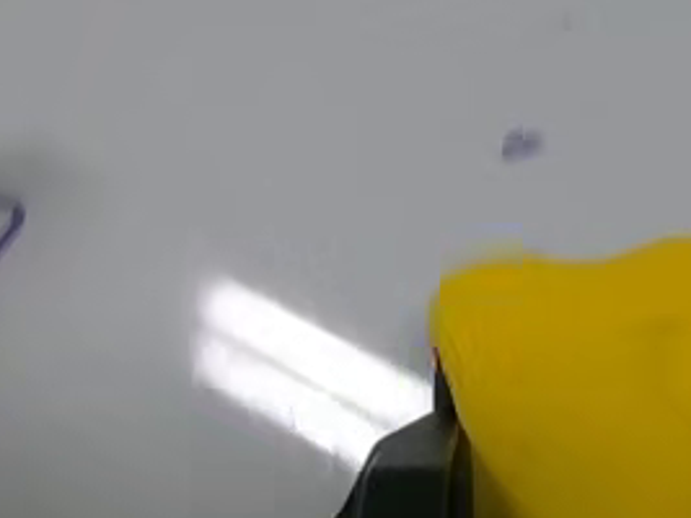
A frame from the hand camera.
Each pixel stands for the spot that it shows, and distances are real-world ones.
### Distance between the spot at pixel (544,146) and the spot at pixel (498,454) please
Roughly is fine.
About 60 mm

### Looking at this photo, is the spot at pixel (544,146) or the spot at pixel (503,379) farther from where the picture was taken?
The spot at pixel (544,146)

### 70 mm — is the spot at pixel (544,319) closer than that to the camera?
Nope

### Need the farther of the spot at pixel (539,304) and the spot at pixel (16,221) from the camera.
The spot at pixel (16,221)

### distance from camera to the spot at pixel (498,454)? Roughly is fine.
About 93 mm

